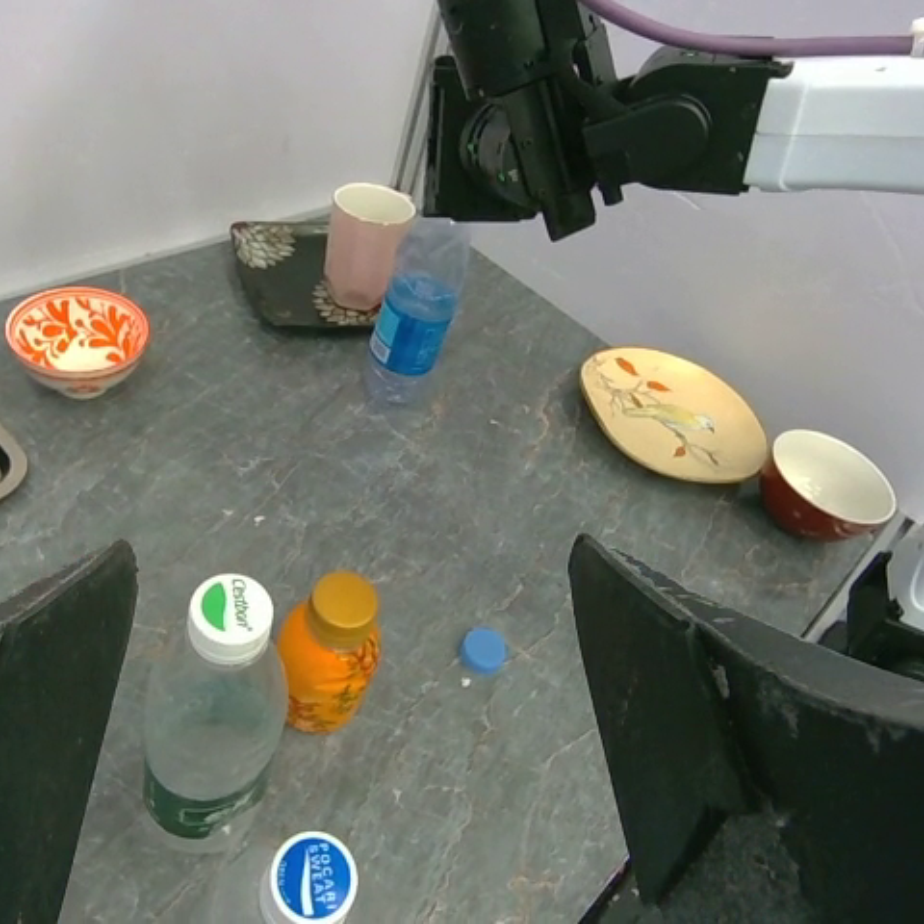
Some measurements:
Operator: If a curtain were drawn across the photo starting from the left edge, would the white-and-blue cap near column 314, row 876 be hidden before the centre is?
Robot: Yes
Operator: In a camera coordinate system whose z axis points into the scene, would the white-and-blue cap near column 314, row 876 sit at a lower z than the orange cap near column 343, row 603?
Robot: Yes
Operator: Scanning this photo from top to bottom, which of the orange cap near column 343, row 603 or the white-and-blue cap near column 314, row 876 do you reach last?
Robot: The white-and-blue cap
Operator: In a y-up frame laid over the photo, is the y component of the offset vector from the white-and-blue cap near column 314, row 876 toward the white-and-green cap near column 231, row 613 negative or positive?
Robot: Positive
